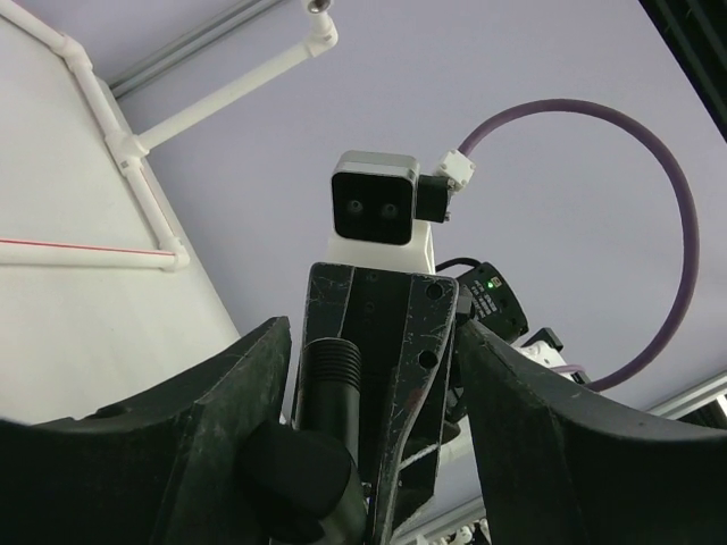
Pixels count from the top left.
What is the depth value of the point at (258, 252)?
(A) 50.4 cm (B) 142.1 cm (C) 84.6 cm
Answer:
(C)
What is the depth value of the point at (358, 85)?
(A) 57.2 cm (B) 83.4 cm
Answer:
(B)
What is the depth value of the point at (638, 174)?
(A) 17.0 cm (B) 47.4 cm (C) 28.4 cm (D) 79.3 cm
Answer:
(D)
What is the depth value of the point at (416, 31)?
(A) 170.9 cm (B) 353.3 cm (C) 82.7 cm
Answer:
(C)
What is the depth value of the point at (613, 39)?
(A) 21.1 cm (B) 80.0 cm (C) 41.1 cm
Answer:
(B)
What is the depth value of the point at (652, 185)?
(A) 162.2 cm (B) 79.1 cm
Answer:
(B)
